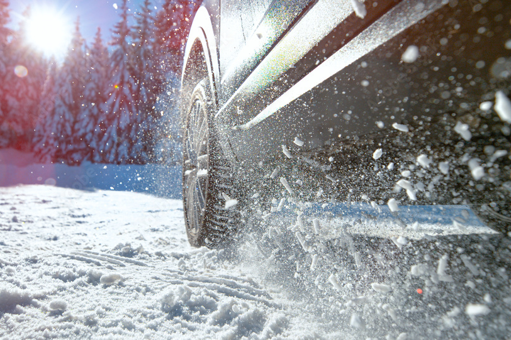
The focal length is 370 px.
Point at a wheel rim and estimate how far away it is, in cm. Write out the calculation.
Location: (196, 165)
Edge pixels: (193, 234), (198, 96)
Apparent size = √((198 − 193)² + (234 − 96)²) = 138 px
Real size ≈ 56.7 cm
Depth = focal length × real size / apparent size = 370 × 56.7 / 138 = 152.0 cm
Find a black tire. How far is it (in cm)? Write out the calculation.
Location: (206, 177)
Edge pixels: (197, 84), (214, 246)
Apparent size = √((214 − 197)² + (246 − 84)²) = 163 px
Real size ≈ 60.8 cm
Depth = focal length × real size / apparent size = 370 × 60.8 / 163 = 138.0 cm
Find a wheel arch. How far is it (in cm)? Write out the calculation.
Location: (199, 57)
Edge pixels: (183, 117), (204, 7)
Apparent size = √((204 − 183)² + (117 − 7)²) = 112 px
Real size ≈ 48.2 cm
Depth = focal length × real size / apparent size = 370 × 48.2 / 112 = 159.2 cm
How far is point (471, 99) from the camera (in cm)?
60.2
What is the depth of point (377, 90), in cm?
68.5
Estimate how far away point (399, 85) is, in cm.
65.5
